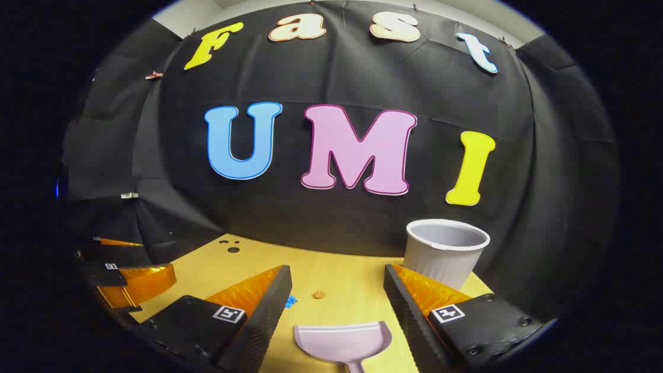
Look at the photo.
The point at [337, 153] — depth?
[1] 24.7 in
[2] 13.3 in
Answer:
1
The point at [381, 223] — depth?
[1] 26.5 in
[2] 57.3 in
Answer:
1
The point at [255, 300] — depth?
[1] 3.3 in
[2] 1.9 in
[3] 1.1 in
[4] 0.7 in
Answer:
1
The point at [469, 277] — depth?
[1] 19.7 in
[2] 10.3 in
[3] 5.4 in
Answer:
1
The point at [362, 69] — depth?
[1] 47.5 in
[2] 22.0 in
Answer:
2
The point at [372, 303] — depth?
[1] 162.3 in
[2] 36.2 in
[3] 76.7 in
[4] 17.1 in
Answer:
4
